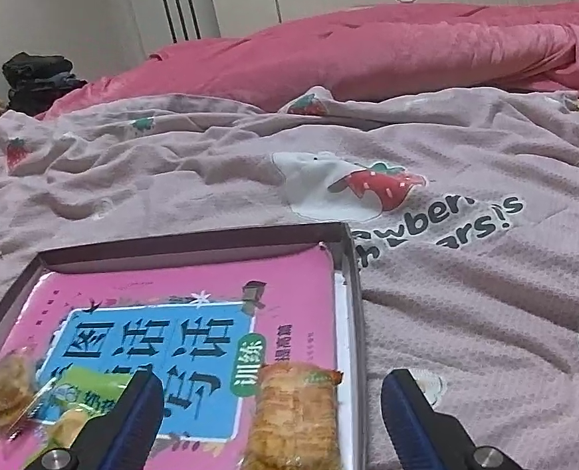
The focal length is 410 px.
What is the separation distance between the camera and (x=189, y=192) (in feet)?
1.46

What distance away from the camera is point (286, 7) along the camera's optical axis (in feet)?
7.43

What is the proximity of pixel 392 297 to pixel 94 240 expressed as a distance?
310mm

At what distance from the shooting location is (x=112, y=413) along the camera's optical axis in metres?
0.09

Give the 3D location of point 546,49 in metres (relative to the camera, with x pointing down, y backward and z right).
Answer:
(-0.393, -0.655, 0.527)

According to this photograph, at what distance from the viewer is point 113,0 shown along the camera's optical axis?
272.8 cm

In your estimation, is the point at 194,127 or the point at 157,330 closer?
the point at 157,330

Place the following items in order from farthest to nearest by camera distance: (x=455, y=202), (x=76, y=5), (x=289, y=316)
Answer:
(x=76, y=5)
(x=455, y=202)
(x=289, y=316)

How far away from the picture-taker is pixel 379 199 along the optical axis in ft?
1.16

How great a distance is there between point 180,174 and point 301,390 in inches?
13.50

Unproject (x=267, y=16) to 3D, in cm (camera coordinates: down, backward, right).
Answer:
(-138.2, -230.4, -12.5)

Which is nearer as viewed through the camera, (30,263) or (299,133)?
(30,263)

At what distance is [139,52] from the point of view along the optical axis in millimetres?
3032

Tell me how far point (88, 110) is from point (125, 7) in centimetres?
288.5

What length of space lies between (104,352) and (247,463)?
0.17m

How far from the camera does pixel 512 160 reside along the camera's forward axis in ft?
1.25

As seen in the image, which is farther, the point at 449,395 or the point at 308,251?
the point at 308,251

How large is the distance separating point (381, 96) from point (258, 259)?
0.45 metres

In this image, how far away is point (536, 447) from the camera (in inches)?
6.16

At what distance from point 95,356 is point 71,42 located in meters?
2.81

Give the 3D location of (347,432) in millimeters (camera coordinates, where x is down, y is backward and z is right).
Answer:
(103, -195, 31)

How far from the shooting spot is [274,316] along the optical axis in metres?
0.28

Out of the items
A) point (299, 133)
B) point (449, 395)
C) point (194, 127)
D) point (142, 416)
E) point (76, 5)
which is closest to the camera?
point (142, 416)
